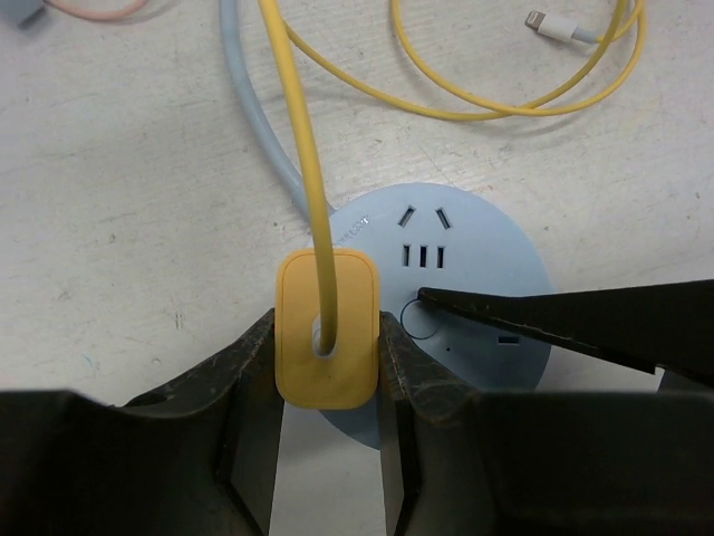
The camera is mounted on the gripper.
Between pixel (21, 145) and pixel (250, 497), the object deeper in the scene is pixel (21, 145).
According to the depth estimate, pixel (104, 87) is 18.5 centimetres from the camera.
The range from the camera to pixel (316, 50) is 18.8 centimetres.
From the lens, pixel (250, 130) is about 18.7 centimetres away.
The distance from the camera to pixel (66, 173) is 18.4 centimetres.
